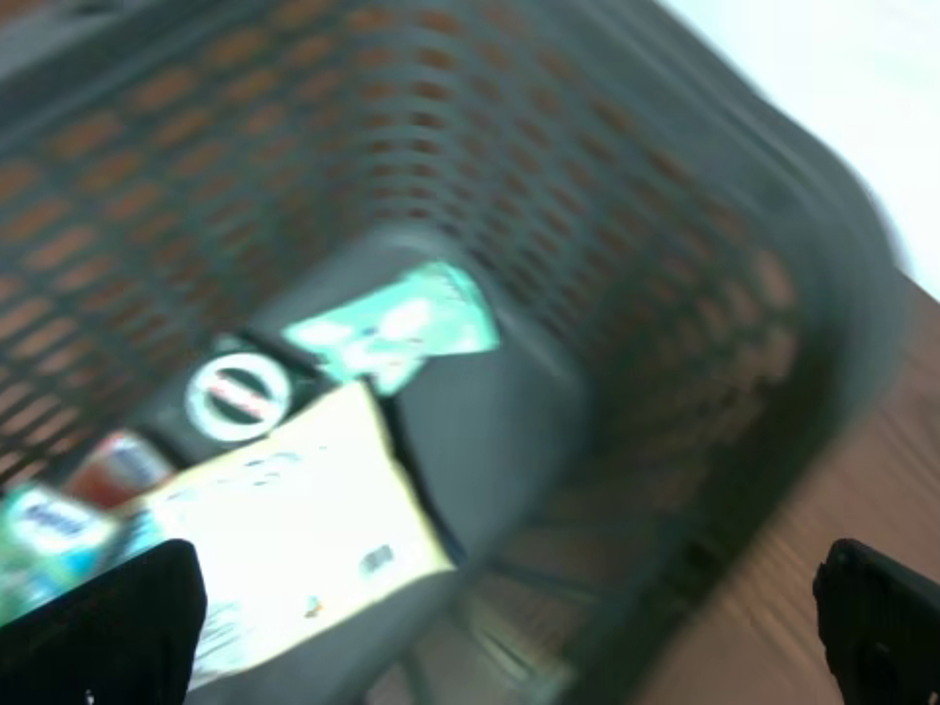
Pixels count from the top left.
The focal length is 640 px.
Do I correct left or right to get aligned with the packet at column 300, row 519?
left
Range to the packet at column 300, row 519, in cm?
36.8 centimeters
How much more must the gripper move forward for its fingers to be level with the teal pack at column 423, row 320, in cm?
32.5 centimeters
L/R offset to the teal pack at column 423, row 320 from the tips, in cm?
left: 5.5 centimeters
